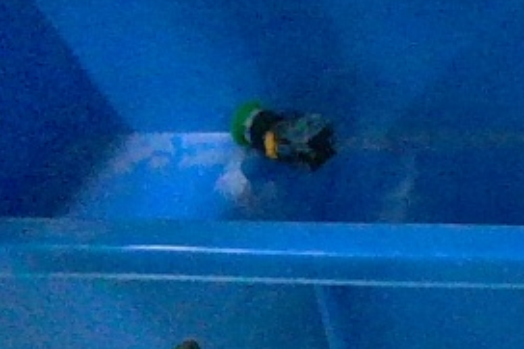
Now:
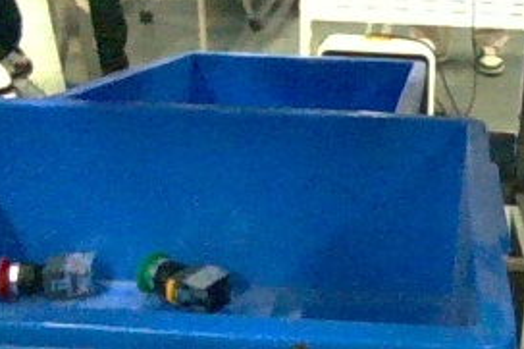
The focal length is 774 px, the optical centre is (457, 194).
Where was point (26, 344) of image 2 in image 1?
[111, 269]
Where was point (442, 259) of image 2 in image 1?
out of view
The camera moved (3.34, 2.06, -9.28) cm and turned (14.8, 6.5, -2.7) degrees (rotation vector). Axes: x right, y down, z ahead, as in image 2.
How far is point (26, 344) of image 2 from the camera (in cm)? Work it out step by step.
Same point in image 1: (111, 269)
Lens distortion: small
Corrected for the turn = (111, 269) rotated by (-14.8, -6.5, 2.7) degrees = (-35, 471)
Disparity in y = 471 − 344 = 127 px
Pixels from centre = 471 − 194 = 277 px
Depth = (focal length × move down − pixels from centre × move ahead) / disparity = (774 × 2.06 − 277 × (-9.28)) / 127 = (1594.44 − (-2570.56)) / 127 = 4165 / 127 = 32.8 cm
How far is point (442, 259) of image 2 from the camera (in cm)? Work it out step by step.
Same point in image 1: out of view, so can't triangulate
Depth by eye ≈ 70.1 cm
